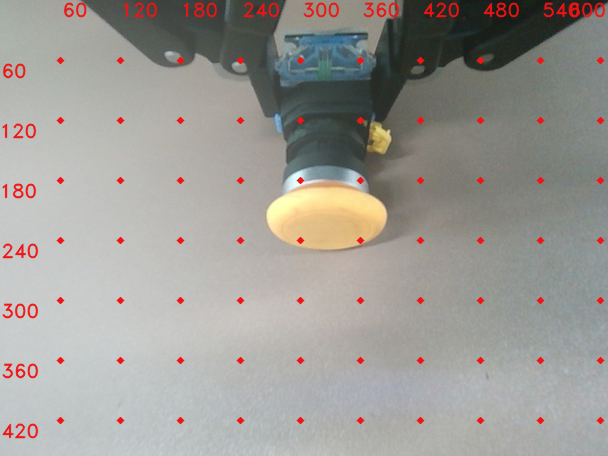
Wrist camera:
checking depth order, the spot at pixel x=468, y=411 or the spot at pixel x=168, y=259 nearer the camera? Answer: The spot at pixel x=468, y=411
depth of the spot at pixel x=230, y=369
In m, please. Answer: ~0.124m
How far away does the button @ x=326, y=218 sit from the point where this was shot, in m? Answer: ~0.117m
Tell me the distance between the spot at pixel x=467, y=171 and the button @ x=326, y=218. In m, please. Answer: ~0.061m
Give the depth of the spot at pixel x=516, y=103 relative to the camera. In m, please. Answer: ~0.145m
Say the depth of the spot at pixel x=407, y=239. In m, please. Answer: ~0.131m
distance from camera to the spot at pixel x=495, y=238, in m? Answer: ~0.125m
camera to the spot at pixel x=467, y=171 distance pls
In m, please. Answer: ~0.137m
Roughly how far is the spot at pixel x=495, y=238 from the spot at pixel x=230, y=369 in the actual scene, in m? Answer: ~0.100m
